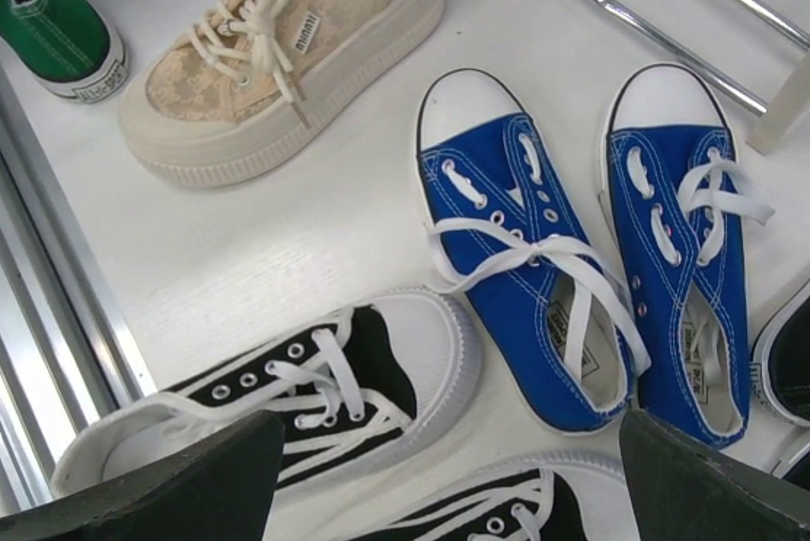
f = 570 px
(1) If I tell you to grab whichever is farther right in the image, which do you take, the blue sneaker at (510,247) or the beige sneaker at (270,67)?
Solution: the blue sneaker
(2) To bring the blue sneaker at (510,247) toward the green sneaker at (57,32), should the gripper drag it rightward in the image?
Solution: no
(3) Assuming the lens faces south, is the beige sneaker at (270,67) west or east of the green sneaker at (57,32)?
Solution: west
(4) Suppose a haze effect is added that grows stronger toward the bottom of the picture; which of the beige sneaker at (270,67) or the blue sneaker at (510,247) looks hazier?
Solution: the blue sneaker
